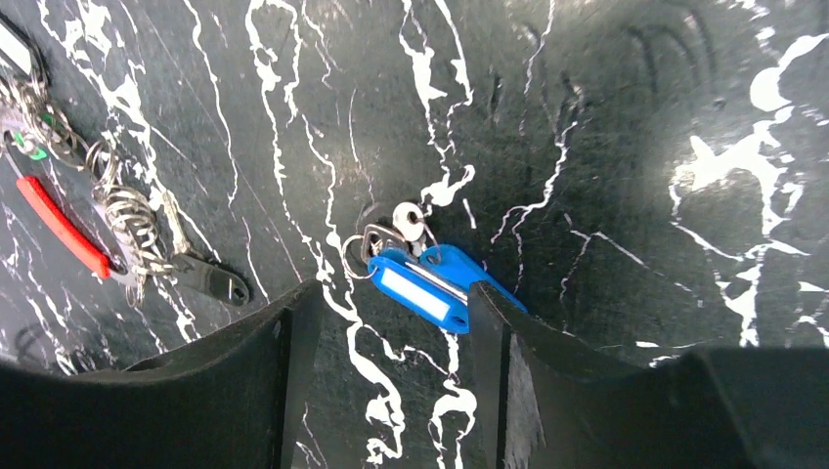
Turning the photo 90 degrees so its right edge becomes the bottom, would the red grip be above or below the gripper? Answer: Above
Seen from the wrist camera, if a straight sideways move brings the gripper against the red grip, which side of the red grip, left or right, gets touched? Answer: Right
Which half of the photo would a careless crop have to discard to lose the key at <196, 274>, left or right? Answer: Left
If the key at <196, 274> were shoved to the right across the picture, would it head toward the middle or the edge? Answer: The middle
